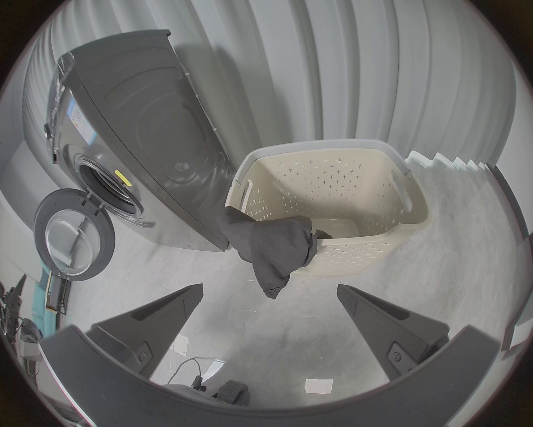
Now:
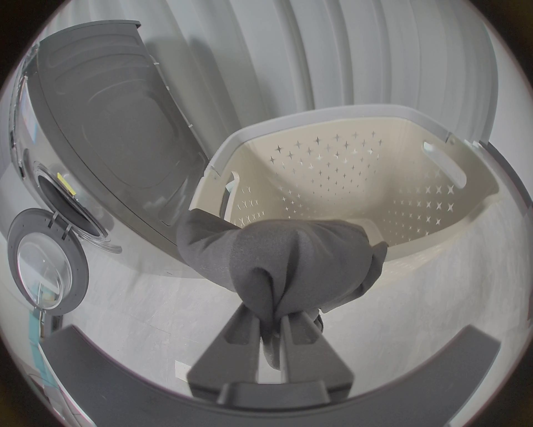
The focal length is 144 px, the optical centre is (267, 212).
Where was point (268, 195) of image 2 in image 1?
[272, 194]
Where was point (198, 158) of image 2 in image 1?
[220, 156]
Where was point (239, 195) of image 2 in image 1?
[251, 195]
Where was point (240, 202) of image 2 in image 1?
[251, 200]
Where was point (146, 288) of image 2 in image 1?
[165, 258]
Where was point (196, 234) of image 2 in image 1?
[230, 221]
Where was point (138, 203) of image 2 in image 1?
[179, 193]
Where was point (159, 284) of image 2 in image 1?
[177, 255]
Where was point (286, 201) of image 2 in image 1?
[285, 200]
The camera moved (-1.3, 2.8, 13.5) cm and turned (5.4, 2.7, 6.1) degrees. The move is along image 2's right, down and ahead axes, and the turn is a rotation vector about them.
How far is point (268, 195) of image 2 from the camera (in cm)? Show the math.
In image 1: (272, 194)
Lens distortion: small
Corrected for the turn = (272, 194) rotated by (-5.4, -2.7, -6.1) degrees = (264, 208)
Parallax in y = 208 − 195 = 13 px
Pixels from centre = 208 − 212 = -4 px
Depth = (focal length × move down − pixels from centre × move ahead) ÷ parallax = (144 × 2.8 − (-4) × 13.5) ÷ 13 = (403.2 − (-54)) ÷ 13 = 457.2 ÷ 13 = 35.2 cm
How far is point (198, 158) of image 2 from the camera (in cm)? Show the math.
In image 1: (220, 156)
Lens distortion: too large to triangulate
Estimated depth ≈ 46.1 cm
